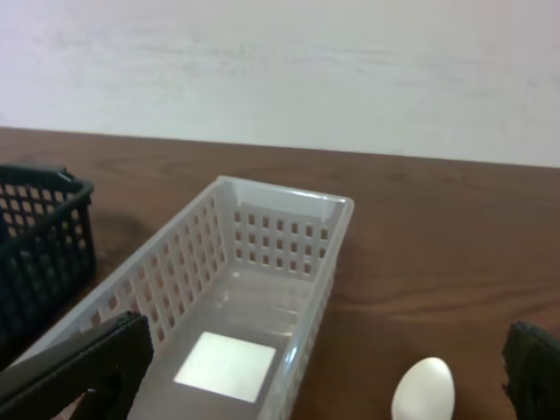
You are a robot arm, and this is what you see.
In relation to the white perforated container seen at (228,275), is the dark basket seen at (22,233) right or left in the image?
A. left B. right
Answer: A. left
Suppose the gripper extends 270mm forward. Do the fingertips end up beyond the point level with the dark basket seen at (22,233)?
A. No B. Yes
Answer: B. Yes
